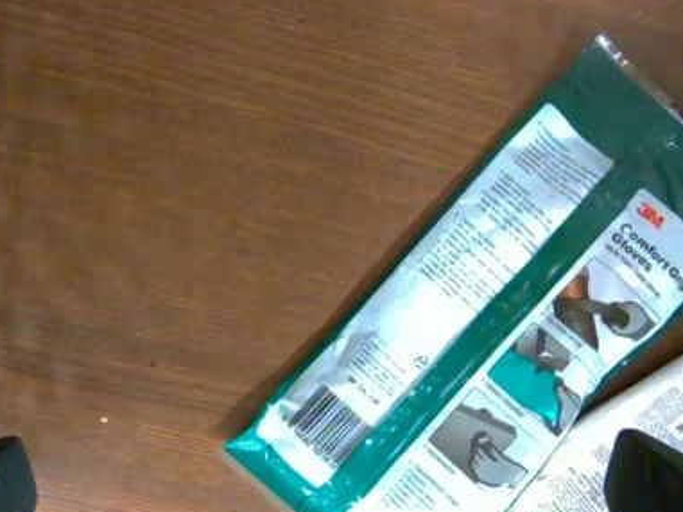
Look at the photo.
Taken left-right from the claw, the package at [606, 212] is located 15.5 centimetres right.
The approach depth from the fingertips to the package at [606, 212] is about 22.8 centimetres.
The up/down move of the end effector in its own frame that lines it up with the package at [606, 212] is 4.4 centimetres down.
